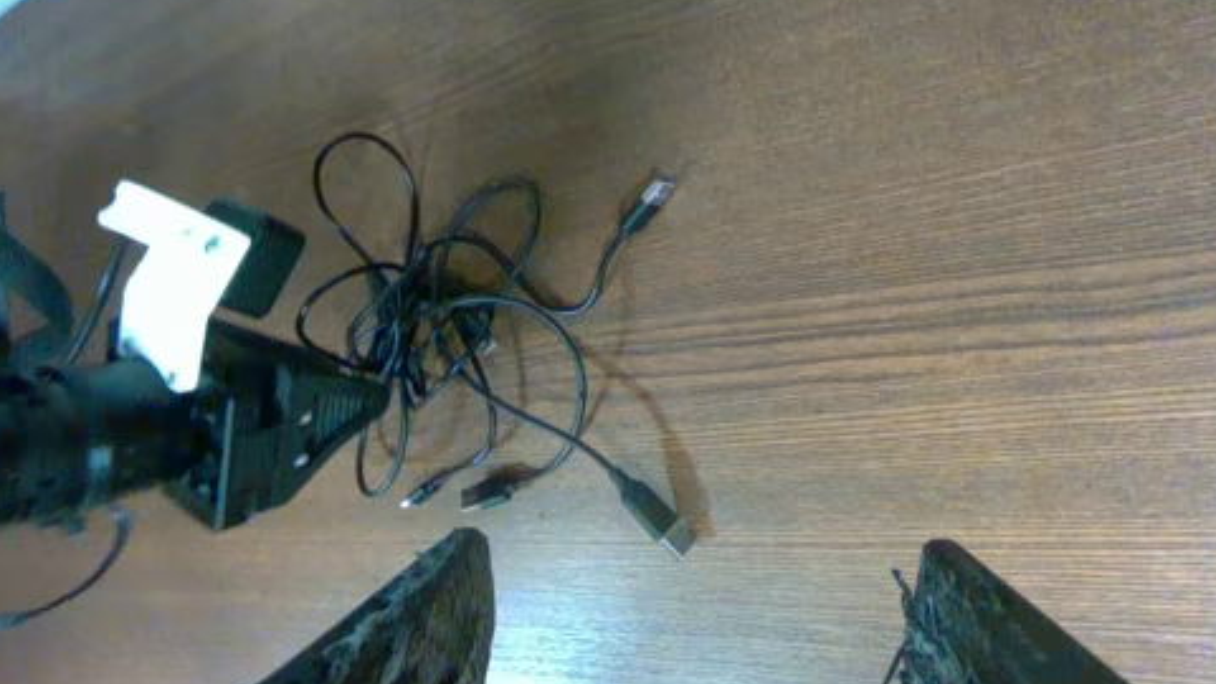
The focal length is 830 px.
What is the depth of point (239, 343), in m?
0.372
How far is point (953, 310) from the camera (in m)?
0.318
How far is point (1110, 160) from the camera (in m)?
0.289
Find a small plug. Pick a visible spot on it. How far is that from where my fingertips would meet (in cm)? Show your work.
Where the fingertips would meet: pixel (708, 576), depth ≈ 9.5 cm
Small plug: pixel (670, 530), depth ≈ 38.3 cm
Forward = object depth − fingertip depth = 38.3 − 9.5 = 28.8 cm
Right of the fingertips ≈ -1.8 cm
Down from the fingertips ≈ 8.4 cm
Total distance = √(forward² + right² + down²) = √(28.8² + (-1.8)² + 8.4²) = 30.1 cm
